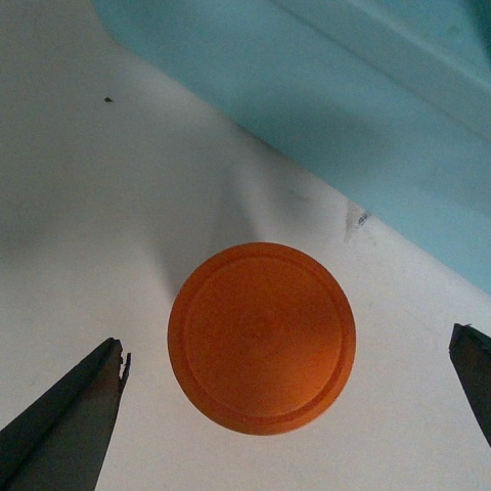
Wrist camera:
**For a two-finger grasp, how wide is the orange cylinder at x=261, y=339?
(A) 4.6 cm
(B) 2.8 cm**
A

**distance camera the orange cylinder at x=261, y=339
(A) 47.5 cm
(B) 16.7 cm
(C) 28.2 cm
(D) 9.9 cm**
D

